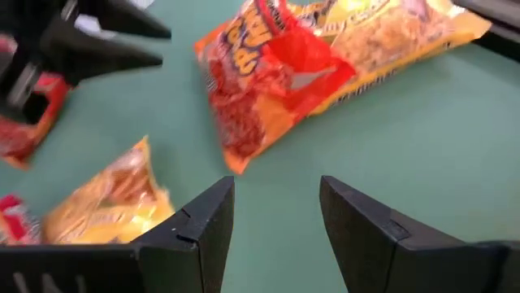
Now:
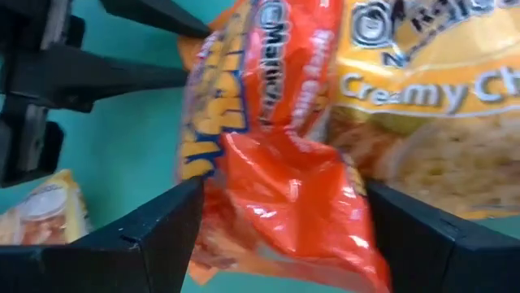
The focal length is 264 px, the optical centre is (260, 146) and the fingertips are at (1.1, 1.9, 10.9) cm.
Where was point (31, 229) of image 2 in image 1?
[120, 177]
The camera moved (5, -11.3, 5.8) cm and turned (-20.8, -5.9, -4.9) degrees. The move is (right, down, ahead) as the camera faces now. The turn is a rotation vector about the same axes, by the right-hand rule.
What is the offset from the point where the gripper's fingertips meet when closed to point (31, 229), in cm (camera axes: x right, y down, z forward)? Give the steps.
Same point in image 1: (120, 177)
Lens distortion: small
Corrected for the turn = (120, 177) rotated by (20.8, 5.9, 4.9) degrees = (152, 70)
Shift in y = 70 - 229 = -159 px
Pixels from centre = 70 - 146 = -76 px
Depth = (focal length * move down - pixels from centre * move ahead) / shift = (264 * (-11.3) - (-76) * 5.8) / (-159) = (-2983.2 - (-440.8)) / (-159) = -2542.4 / (-159) = 16.0 cm
Right of the camera ~ -14.1 cm
Down from the camera ~ 5.1 cm
Offset = (right, down, depth) - fingertips = (-14.1, 5.1, 16.0) - (1.1, 1.9, 10.9) = (-15.2, 3.2, 5.1) cm
If I closed now, would that point be between the fingertips? no
